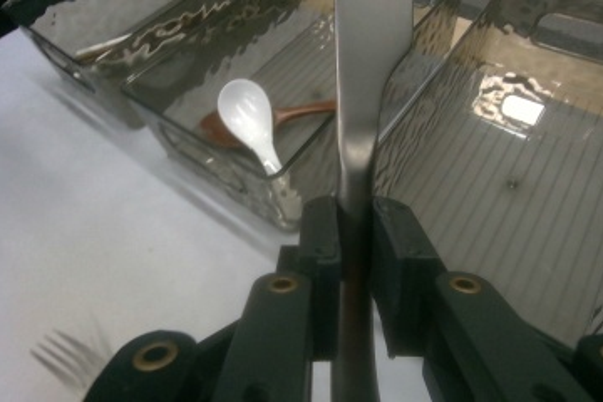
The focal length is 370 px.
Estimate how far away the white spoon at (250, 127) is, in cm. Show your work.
Real size: about 3.4 cm
Opposite edges: (235, 135), (271, 117)
Apparent size = sqrt((271 - 235)^2 + (135 - 117)^2) = 40 px
Depth = focal length * real size / apparent size = 370 * 3.4 / 40 = 31.4 cm
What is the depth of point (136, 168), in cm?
32.2
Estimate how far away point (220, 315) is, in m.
0.25
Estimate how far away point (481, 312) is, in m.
0.06
